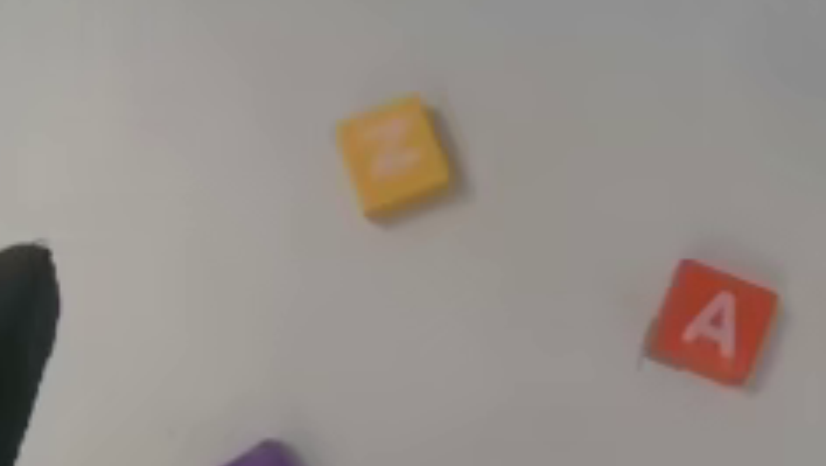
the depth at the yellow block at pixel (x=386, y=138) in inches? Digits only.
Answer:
13.8
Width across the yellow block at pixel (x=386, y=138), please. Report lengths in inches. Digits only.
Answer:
1.1
